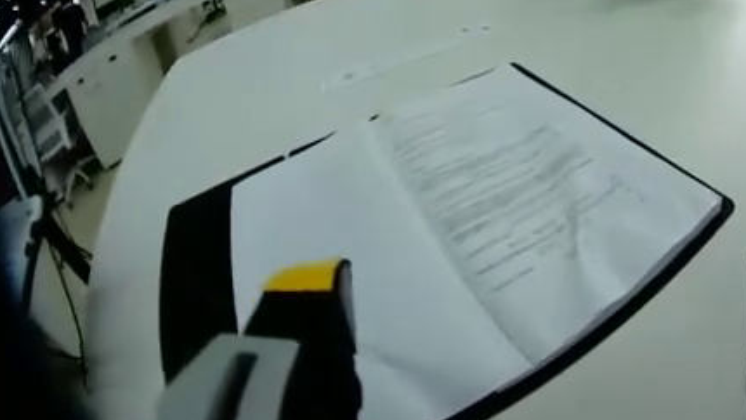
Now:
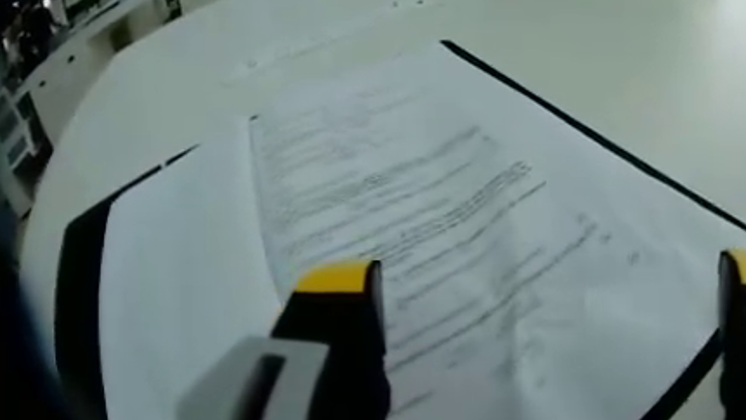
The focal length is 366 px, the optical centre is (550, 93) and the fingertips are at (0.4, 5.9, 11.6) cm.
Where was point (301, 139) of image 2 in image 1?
[425, 134]
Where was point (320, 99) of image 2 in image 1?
[429, 107]
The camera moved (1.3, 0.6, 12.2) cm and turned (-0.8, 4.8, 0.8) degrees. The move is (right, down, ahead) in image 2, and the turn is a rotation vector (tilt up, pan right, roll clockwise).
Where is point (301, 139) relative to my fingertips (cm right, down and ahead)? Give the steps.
Same point in image 1: (425, 134)
Lens distortion: too large to triangulate
Depth: about 19.6 cm
Right of the camera: about -16.2 cm
Down from the camera: about 3.0 cm
From the fingertips = (right, down, depth) - fingertips = (-16.2, 3.0, 19.6) - (0.4, 5.9, 11.6) = (-16.6, -2.9, 8.0) cm
Would closing now pinch that exact spot? no
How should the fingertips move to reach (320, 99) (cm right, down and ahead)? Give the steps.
Same point in image 1: (429, 107)
Lens distortion: too large to triangulate
Depth: about 23.4 cm
Right of the camera: about -17.2 cm
Down from the camera: about 0.5 cm
From the fingertips = (right, down, depth) - fingertips = (-17.2, 0.5, 23.4) - (0.4, 5.9, 11.6) = (-17.6, -5.4, 11.8) cm
Would closing now pinch that exact spot? no
